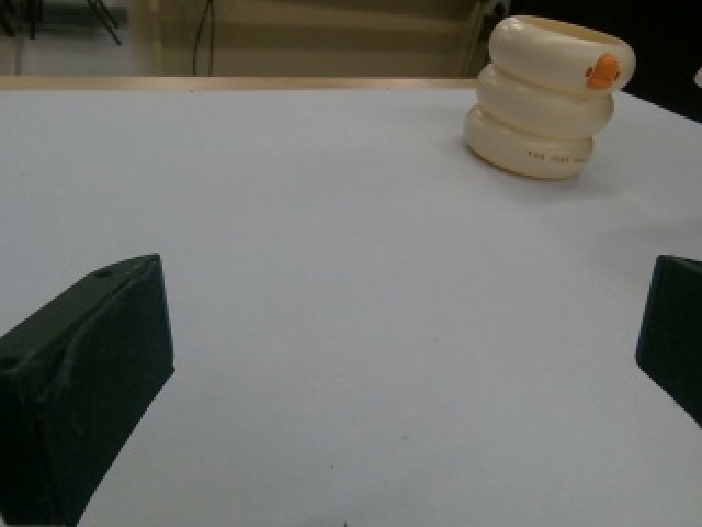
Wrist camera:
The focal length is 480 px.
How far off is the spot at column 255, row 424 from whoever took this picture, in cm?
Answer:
16.2cm
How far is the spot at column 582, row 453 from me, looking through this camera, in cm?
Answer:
17.3cm
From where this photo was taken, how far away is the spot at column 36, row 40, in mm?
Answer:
2558mm
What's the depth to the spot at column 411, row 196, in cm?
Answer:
31.2cm
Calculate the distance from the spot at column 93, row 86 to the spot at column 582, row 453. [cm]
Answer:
45.4cm
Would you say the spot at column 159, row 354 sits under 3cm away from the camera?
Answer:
no
